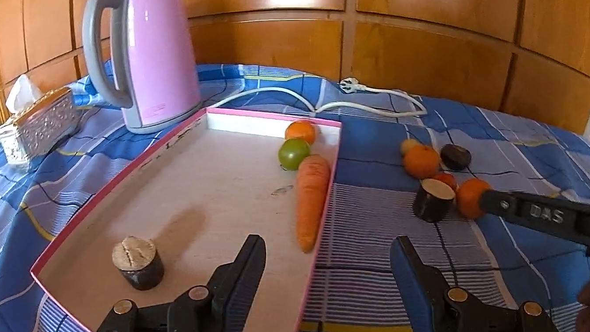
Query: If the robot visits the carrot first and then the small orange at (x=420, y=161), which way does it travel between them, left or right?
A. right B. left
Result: A.
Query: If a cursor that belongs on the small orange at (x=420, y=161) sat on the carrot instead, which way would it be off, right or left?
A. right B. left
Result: B.
